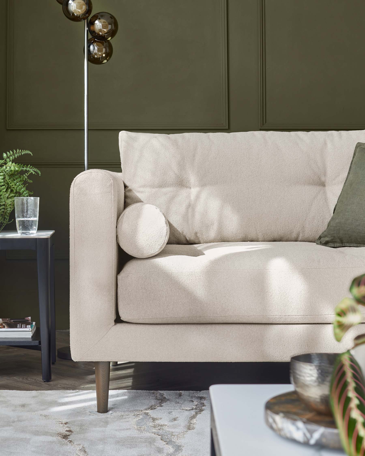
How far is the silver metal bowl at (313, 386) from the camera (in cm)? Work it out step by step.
Edges: (322, 352), (322, 412)
Real span ≈ 9.3 cm
Apparent span = 412 - 352 = 60 px
Focal length ≈ 1040 px
Depth = focal length * real span / apparent span = 1040 * 9.3 / 60 = 161.2 cm
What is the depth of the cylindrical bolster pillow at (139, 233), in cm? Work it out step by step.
Edges: (142, 202), (142, 258)
Real span ≈ 15.2 cm
Apparent span = 258 - 202 = 56 px
Depth = focal length * real span / apparent span = 1040 * 15.2 / 56 = 282.3 cm
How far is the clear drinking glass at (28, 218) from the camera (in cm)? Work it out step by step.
Edges: (26, 197), (26, 235)
Real span ≈ 11.6 cm
Apparent span = 235 - 197 = 38 px
Depth = focal length * real span / apparent span = 1040 * 11.6 / 38 = 317.5 cm
